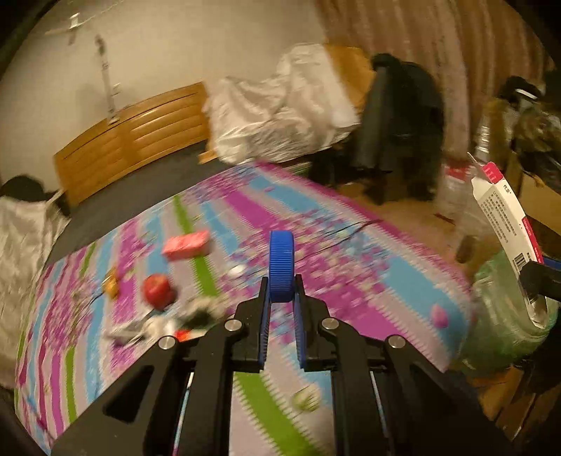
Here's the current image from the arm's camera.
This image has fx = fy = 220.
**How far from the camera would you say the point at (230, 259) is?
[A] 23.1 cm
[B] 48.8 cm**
[B]

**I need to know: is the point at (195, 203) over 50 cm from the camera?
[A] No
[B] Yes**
[B]

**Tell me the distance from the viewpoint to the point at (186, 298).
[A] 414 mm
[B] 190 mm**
[A]

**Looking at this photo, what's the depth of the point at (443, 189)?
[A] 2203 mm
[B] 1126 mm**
[B]

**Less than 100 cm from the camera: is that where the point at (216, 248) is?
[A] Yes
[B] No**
[A]

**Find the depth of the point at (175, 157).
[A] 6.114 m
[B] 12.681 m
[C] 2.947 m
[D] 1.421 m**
[D]

